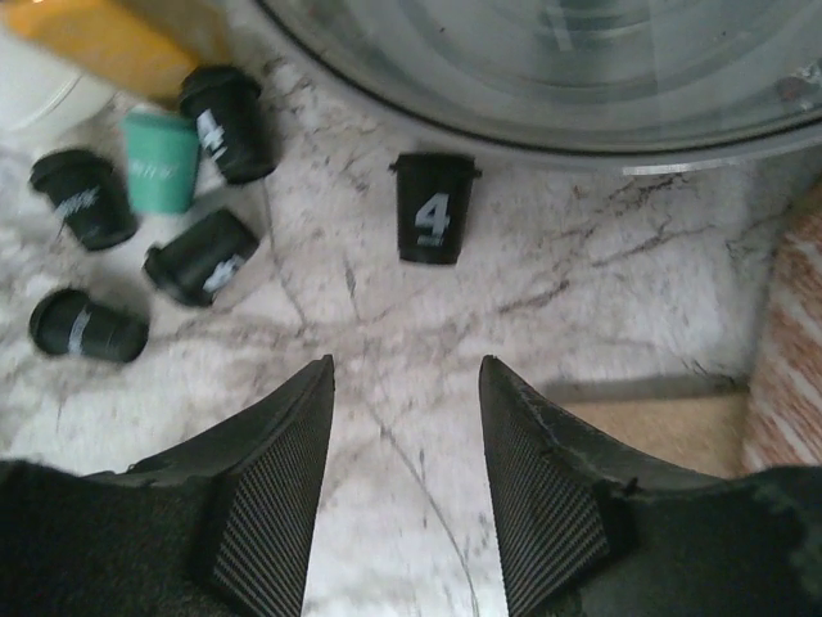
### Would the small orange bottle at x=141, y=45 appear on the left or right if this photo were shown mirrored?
right

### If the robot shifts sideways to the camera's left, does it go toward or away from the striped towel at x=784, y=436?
away from

